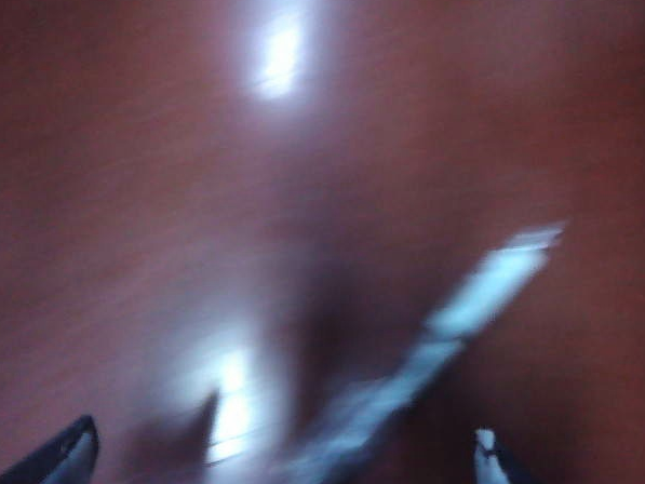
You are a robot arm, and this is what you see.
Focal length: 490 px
From where this photo was taken, how far away is the desk seen at column 138, row 201 (mm)? Answer: 195 millimetres
Give the depth of point column 32, row 94 relative to the camera. (Unit: mm) Answer: 206 millimetres
Give me the depth of point column 478, row 36. (Unit: mm) Answer: 217 millimetres
